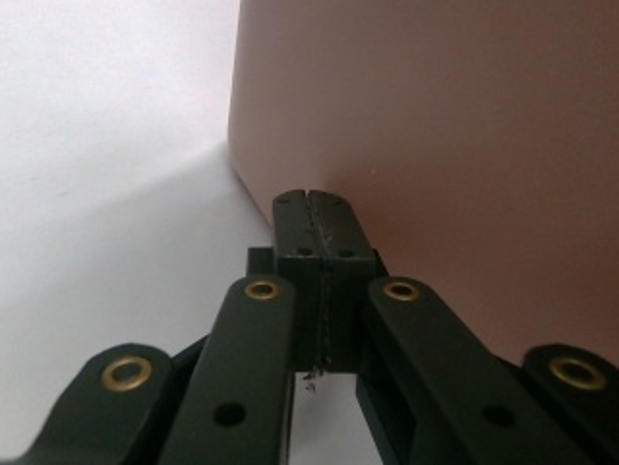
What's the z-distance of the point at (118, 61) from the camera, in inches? 6.7 inches.
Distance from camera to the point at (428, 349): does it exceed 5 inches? Nope.
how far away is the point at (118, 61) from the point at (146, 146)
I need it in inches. 1.8 inches.
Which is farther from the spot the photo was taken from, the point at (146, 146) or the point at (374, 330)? The point at (146, 146).
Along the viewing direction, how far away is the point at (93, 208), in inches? 5.4 inches.
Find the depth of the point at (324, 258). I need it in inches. 3.3 inches.
